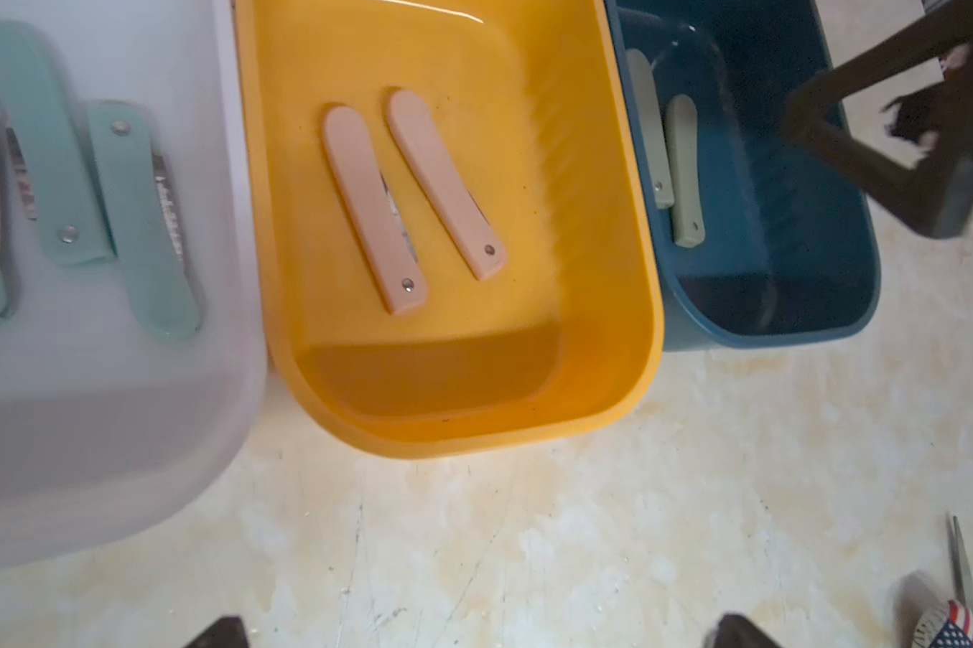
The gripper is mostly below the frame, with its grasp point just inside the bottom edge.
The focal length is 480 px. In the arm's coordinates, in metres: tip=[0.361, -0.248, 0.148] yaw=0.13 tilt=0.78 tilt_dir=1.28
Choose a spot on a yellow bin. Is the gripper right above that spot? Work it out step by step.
Yellow bin: pixel (525, 357)
Spot straight below the gripper: (365, 556)
Offset right in the picture ≈ 0.080 m
Offset up in the picture ≈ 0.091 m
Picture right, in the arm's axes = (cos(yaw), sin(yaw)) = (cos(0.13), sin(0.13)) = (0.992, 0.130)
Picture up, in the arm's axes = (-sin(yaw), cos(yaw)) = (-0.130, 0.992)
Move = offset right · picture right + offset up · picture up = 0.080 · (0.992, 0.130) + 0.091 · (-0.130, 0.992) = (0.068, 0.101) m
New position = tip + move = (0.361, -0.248) + (0.068, 0.101) = (0.429, -0.147) m
Length of the move = √(0.068² + 0.101²) = 0.122 m
Lined up (within 0.02 m)? 0.122 ≥ 0.02, so no
